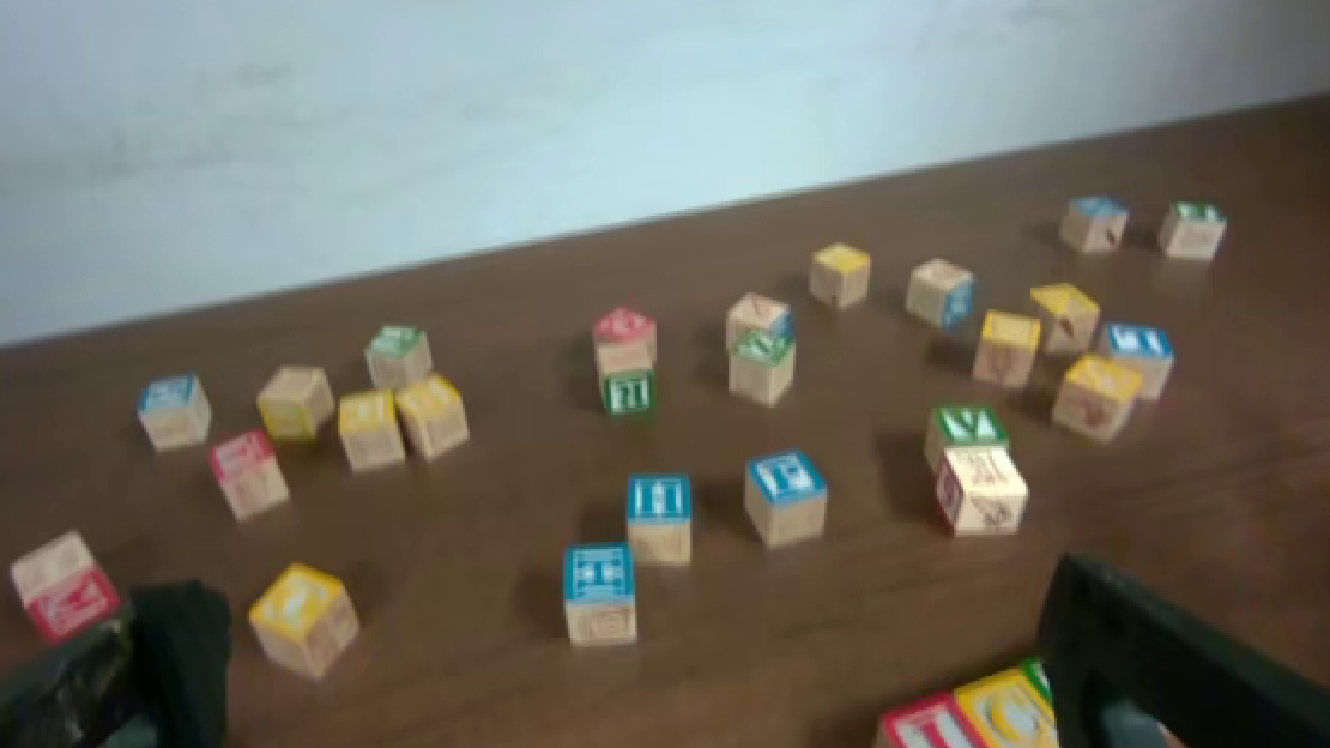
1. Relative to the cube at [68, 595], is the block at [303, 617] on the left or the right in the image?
Right
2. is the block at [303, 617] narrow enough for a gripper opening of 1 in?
Nope
